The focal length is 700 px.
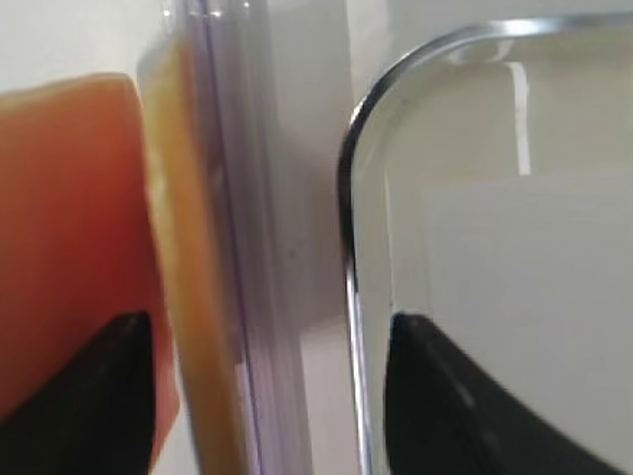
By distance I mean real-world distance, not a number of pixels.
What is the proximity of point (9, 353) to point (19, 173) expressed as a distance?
0.023m

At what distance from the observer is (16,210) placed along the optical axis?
3.50 inches

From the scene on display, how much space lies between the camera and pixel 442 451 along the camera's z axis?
9.2cm

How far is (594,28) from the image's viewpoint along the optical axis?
0.498 feet

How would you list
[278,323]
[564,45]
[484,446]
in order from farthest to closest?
[278,323]
[564,45]
[484,446]

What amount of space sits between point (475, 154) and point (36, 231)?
10.3cm

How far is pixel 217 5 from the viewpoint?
15.1 cm

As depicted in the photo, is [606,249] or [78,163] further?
[606,249]

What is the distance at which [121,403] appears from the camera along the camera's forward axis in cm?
9.9

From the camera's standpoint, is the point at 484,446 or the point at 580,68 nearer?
the point at 484,446

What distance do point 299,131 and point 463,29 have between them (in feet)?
0.138

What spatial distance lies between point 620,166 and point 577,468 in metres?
0.103

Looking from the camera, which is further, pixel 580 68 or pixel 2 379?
pixel 580 68

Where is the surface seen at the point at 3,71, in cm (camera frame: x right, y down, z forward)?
(-7.3, -3.9, 15.8)

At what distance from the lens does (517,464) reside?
0.077 m

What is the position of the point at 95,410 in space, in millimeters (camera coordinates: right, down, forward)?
(-27, 21, 88)

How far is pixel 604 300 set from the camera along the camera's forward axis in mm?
175

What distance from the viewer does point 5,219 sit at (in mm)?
86

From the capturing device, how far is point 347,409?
18.6 cm

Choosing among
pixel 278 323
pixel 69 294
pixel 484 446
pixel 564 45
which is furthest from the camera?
pixel 278 323

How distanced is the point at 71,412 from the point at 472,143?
0.110 metres

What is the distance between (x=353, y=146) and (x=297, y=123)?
0.014m

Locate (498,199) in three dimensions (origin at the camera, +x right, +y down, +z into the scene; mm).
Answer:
(42, -9, 167)
